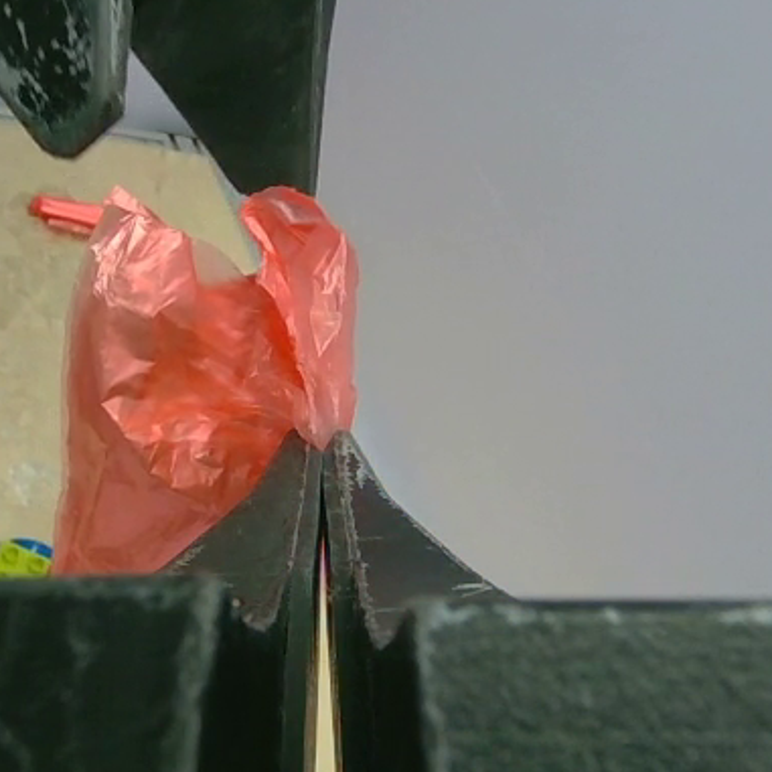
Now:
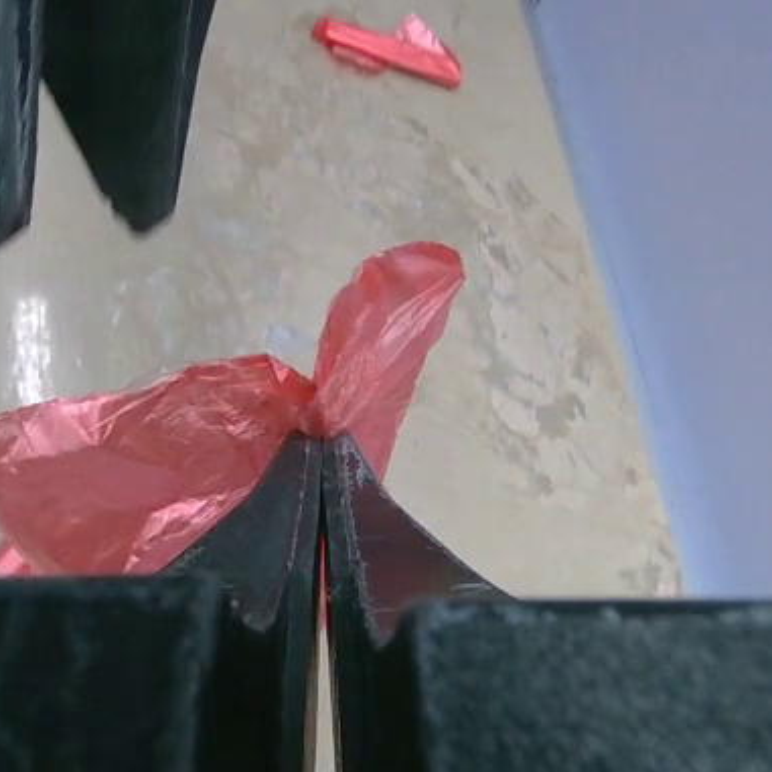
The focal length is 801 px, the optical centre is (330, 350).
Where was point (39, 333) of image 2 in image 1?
out of view
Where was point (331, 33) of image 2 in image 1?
[45, 208]
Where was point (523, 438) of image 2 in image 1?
hidden
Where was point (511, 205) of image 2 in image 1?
hidden
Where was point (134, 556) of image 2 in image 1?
out of view
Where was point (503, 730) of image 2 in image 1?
on the gripper
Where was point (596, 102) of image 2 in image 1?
hidden
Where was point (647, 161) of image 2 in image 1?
hidden
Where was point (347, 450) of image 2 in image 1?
on the gripper
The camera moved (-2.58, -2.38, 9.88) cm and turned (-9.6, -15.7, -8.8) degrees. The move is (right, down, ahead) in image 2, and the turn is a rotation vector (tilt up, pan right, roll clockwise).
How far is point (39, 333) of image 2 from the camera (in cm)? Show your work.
Same point in image 1: out of view, so can't triangulate
Estimated depth ≈ 42.3 cm
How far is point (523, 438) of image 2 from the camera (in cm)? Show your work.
Same point in image 1: hidden, so can't triangulate
Estimated depth ≈ 53.8 cm
